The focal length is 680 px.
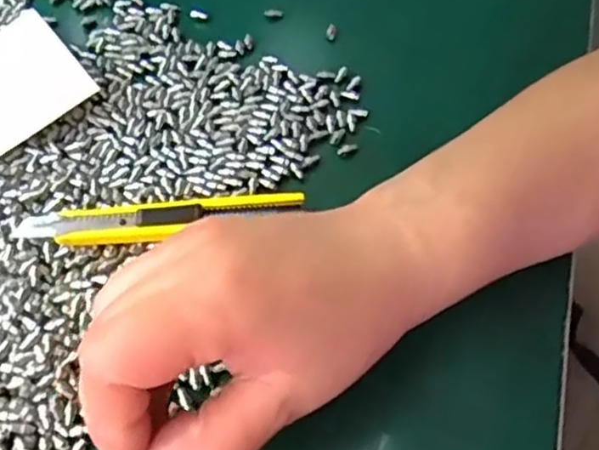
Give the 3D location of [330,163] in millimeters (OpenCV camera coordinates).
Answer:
(15, -31, 341)

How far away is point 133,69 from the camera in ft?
1.23

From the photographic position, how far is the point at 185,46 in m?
0.38

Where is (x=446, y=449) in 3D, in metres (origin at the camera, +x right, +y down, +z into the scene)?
(0.057, 0.087, 0.268)

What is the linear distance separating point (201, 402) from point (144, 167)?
156 millimetres

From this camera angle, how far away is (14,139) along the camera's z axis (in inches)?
13.57

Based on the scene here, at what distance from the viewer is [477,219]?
0.821 feet

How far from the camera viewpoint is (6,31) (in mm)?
390

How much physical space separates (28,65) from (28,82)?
0.039ft

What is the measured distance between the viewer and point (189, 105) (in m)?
0.36

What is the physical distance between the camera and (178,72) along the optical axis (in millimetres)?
372

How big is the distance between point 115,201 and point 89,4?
14.4cm

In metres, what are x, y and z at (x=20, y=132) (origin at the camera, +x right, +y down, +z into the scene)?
(-0.143, -0.048, 0.346)

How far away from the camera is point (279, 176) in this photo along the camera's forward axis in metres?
0.34

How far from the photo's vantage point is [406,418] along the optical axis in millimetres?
272
